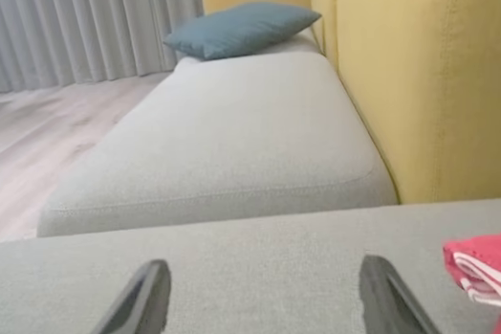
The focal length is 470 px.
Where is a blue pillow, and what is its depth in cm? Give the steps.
Position in the image: (238, 31)
Edges: (177, 50), (310, 9)
Apparent span = sqrt((310 - 177)**2 + (50 - 9)**2) = 139 px
Physical span ~ 52.7 cm
Depth = focal length * physical span / apparent span = 470 * 52.7 / 139 = 178.2 cm
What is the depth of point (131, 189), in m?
0.719
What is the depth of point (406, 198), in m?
0.687
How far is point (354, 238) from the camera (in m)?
0.439
